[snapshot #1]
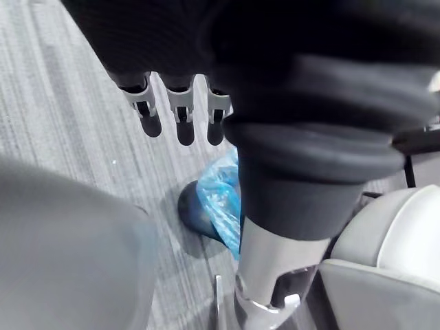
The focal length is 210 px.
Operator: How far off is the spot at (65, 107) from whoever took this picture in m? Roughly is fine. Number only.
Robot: 0.52
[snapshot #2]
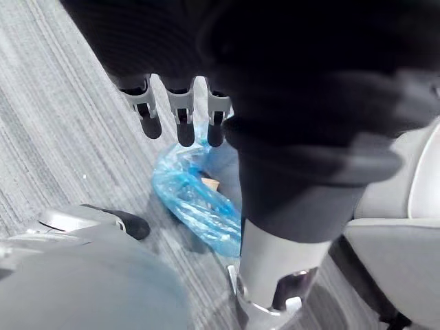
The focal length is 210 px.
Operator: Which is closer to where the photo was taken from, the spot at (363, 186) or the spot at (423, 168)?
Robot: spot at (363, 186)
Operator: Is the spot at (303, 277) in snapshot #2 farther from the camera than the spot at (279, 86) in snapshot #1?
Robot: yes
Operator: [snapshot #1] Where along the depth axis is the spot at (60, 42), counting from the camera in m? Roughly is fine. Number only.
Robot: 0.53
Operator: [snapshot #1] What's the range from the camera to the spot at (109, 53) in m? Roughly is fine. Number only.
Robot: 0.08
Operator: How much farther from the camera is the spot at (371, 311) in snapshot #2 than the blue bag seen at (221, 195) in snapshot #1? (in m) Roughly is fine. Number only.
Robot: 0.48
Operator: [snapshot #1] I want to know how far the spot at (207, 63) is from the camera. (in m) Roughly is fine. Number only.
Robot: 0.06
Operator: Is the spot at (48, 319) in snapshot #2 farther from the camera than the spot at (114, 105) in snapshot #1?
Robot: no
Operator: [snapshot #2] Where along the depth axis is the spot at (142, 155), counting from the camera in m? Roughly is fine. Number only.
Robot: 0.58
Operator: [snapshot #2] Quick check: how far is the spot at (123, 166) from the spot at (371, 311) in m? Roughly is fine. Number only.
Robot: 1.10
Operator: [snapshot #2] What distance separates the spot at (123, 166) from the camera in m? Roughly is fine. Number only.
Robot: 0.56
